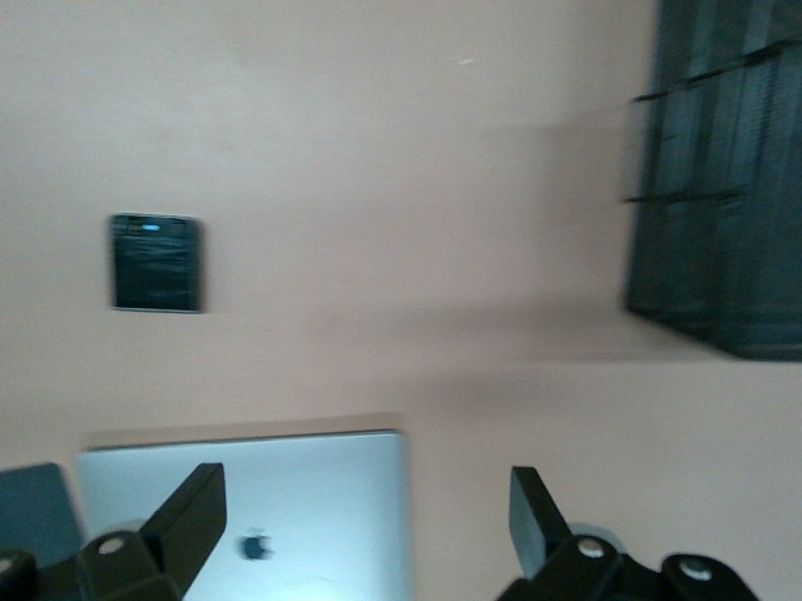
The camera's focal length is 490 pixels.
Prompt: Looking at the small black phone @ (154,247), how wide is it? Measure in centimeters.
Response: about 7.5 cm

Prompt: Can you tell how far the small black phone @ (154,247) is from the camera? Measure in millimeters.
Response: about 418 mm

